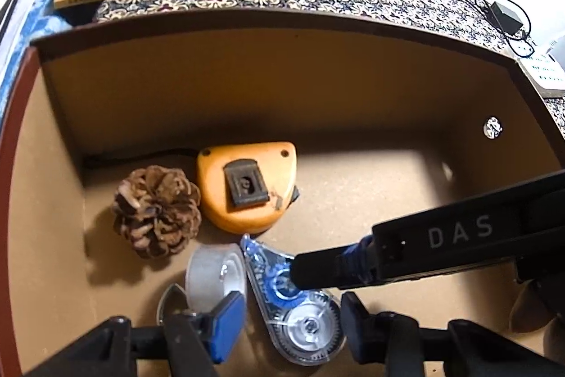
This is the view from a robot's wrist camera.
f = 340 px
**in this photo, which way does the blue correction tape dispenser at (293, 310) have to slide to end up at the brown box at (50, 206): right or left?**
left

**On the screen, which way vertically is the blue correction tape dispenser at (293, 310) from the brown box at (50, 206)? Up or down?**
down

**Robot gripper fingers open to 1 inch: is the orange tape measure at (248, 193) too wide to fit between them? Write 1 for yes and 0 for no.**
1

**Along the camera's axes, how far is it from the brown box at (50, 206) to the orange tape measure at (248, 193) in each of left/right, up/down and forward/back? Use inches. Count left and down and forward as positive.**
[-3.3, -0.4, +2.8]

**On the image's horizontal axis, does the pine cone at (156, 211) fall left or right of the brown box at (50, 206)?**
right

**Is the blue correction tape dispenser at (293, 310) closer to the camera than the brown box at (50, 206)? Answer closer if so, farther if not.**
farther

